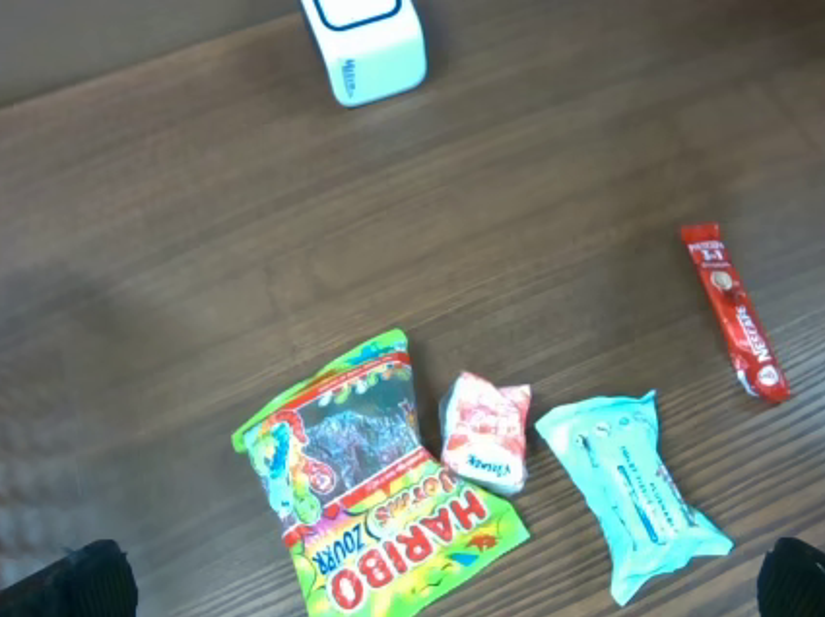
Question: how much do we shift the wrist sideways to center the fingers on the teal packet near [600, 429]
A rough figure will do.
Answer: 0.10 m to the right

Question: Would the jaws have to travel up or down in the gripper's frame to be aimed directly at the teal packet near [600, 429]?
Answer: down

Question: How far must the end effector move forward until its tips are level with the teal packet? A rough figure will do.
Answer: about 0.27 m

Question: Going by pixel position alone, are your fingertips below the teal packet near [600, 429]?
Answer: yes

